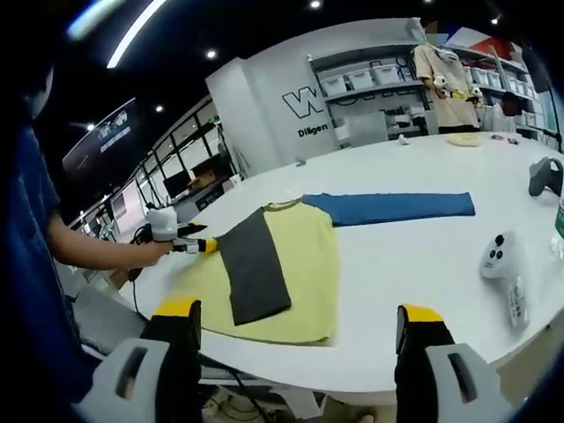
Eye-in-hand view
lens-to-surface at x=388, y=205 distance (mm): 355
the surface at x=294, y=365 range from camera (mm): 154
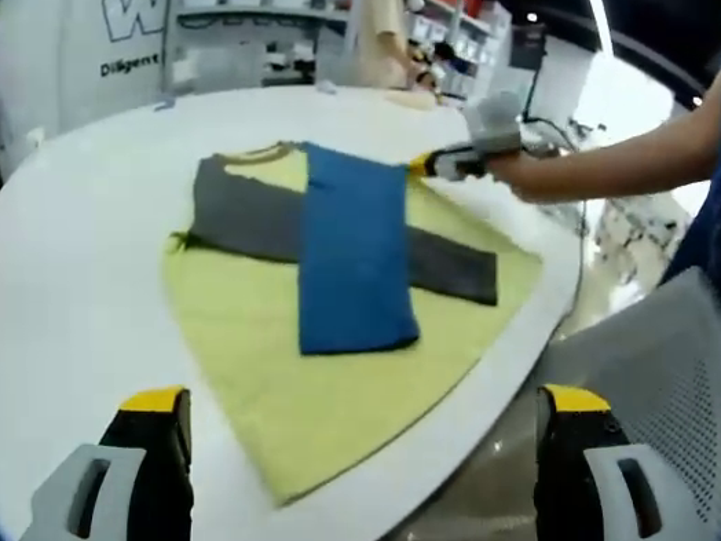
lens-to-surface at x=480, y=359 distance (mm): 215
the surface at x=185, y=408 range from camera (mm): 91
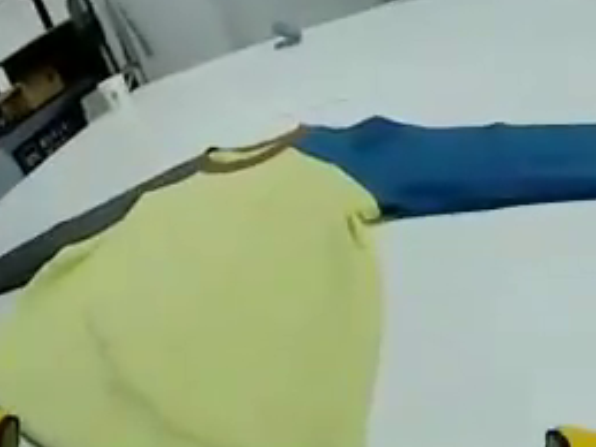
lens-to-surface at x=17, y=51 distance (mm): 3277
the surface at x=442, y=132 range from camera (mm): 425
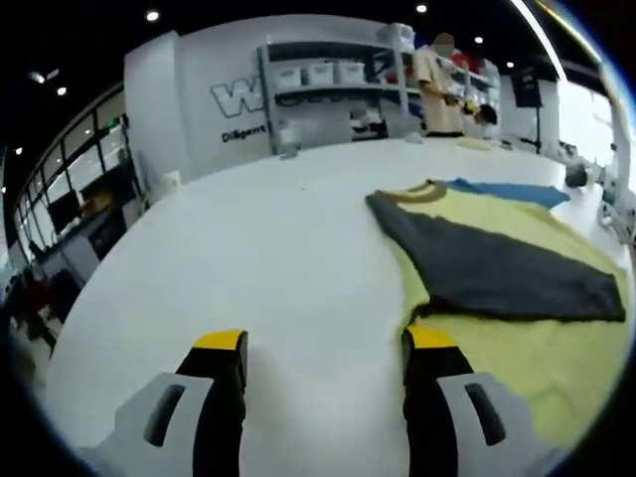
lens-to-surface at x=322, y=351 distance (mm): 122
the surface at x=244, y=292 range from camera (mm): 176
